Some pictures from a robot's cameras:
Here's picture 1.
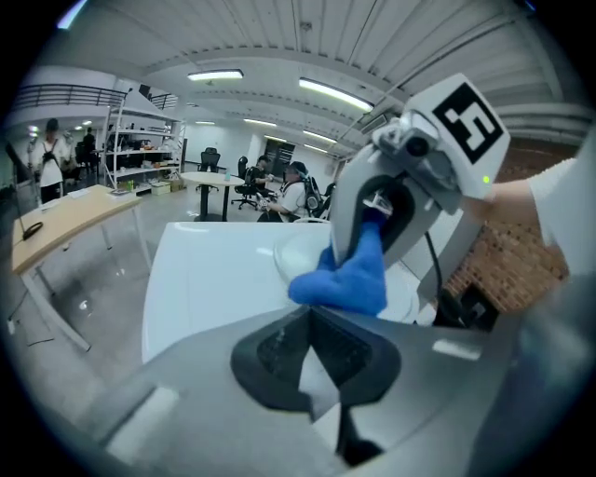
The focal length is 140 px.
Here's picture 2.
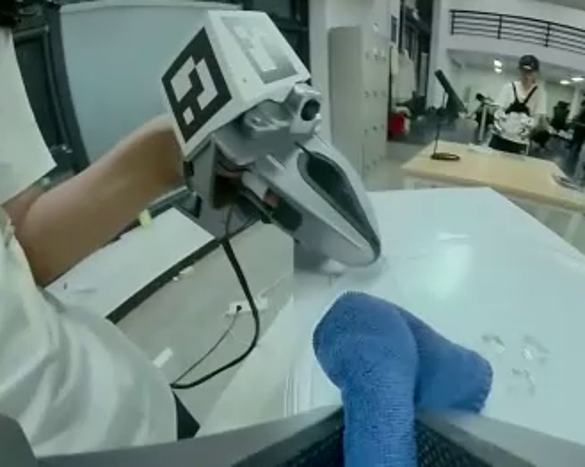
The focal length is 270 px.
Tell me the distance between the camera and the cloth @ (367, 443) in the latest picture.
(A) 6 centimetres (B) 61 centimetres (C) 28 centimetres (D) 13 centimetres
A
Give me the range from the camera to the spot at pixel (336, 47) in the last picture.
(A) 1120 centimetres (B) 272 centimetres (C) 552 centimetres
B
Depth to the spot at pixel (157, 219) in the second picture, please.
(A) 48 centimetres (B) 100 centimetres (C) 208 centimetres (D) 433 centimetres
C
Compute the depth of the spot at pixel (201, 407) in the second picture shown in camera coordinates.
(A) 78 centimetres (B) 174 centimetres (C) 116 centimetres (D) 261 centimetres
C
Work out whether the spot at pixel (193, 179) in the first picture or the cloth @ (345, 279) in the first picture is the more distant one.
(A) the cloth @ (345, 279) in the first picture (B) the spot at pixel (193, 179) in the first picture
B
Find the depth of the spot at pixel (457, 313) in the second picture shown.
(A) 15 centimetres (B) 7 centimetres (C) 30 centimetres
A
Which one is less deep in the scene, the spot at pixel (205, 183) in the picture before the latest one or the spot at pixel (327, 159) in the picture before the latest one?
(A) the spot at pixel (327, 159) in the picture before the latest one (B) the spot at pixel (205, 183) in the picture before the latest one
B
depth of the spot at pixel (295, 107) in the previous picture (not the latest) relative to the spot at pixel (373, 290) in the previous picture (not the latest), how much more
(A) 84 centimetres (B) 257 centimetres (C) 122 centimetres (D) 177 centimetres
B
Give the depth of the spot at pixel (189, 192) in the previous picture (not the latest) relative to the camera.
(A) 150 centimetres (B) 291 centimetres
B
